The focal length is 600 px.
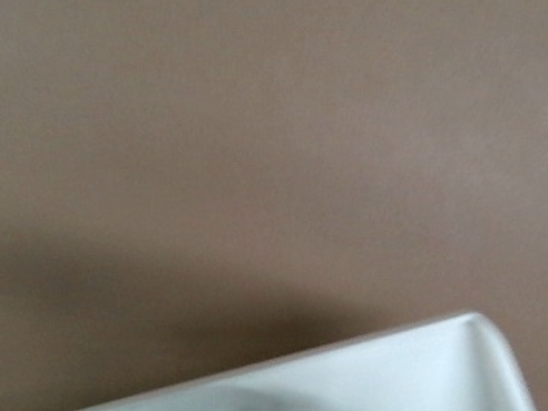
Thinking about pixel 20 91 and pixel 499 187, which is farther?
pixel 20 91

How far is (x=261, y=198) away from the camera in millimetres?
376

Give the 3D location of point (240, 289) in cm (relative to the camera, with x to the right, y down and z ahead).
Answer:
(-2.1, 5.3, 37.8)

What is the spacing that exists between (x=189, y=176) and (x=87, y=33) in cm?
10.5

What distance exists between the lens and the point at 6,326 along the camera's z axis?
39.7cm

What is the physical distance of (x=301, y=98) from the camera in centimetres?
37.2

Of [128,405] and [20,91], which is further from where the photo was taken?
[20,91]

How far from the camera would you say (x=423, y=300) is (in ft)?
1.195

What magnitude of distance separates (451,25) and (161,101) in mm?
182

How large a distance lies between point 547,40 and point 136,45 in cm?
24.9

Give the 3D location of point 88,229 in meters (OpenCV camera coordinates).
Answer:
(-0.114, 0.016, 0.389)

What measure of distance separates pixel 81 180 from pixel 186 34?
11.0cm

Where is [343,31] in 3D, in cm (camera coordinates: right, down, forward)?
(4.3, -10.4, 36.8)

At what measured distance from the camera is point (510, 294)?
0.357 m

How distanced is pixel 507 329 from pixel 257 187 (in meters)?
0.181

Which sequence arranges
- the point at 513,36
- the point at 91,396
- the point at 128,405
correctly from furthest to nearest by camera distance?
the point at 91,396 → the point at 513,36 → the point at 128,405

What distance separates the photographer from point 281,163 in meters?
0.374

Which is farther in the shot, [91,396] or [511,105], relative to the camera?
[91,396]

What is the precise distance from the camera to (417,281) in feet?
1.196

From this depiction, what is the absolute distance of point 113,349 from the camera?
38.9cm

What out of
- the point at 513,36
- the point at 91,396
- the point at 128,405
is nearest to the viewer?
the point at 128,405

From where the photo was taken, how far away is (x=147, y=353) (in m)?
0.386

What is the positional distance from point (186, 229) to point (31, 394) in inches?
5.85
